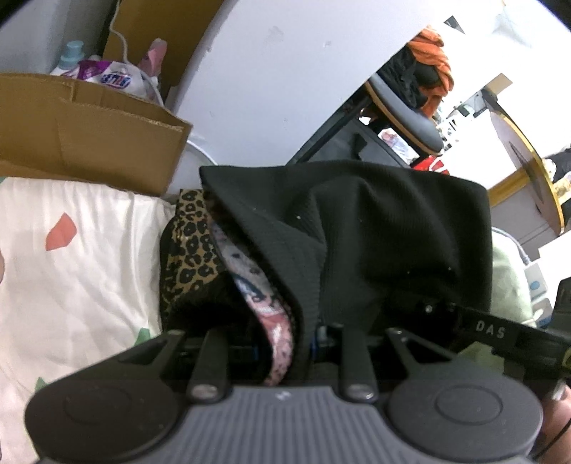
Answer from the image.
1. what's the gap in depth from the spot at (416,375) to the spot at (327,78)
~28.2 cm.
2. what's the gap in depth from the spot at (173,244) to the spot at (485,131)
~178.2 cm.
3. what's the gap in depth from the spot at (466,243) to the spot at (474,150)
~197.5 cm.
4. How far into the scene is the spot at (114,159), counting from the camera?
~37.7 cm.
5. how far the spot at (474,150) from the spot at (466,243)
~295.7 cm.
